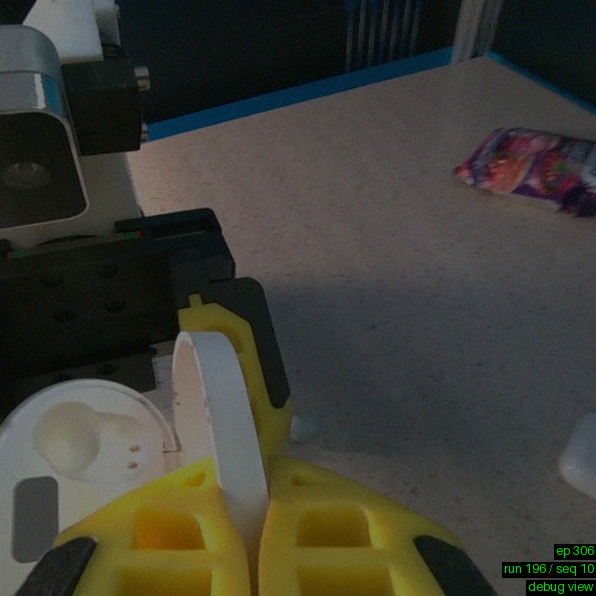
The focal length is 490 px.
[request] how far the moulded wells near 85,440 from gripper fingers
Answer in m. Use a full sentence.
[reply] The moulded wells near 85,440 is located 0.04 m from the end effector's fingertips.
